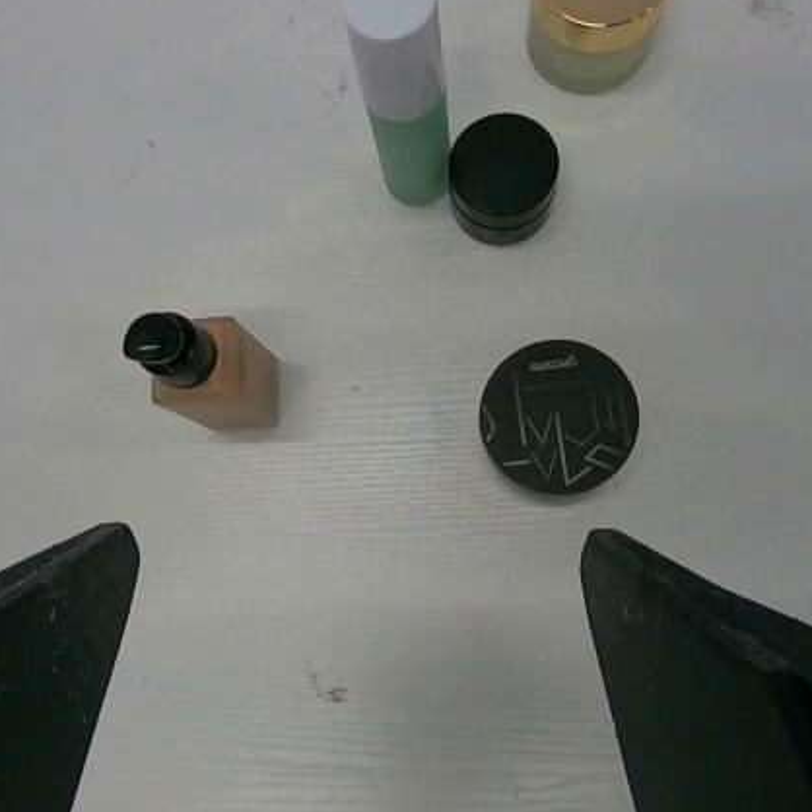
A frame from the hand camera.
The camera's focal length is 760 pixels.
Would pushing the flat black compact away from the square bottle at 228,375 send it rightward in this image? yes
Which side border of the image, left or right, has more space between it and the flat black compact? left
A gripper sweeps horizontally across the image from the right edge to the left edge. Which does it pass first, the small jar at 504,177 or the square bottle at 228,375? the small jar
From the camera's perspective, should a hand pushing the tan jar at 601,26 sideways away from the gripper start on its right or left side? left
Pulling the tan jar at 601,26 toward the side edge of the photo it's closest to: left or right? right
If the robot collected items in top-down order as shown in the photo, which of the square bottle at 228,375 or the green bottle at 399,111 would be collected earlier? the green bottle
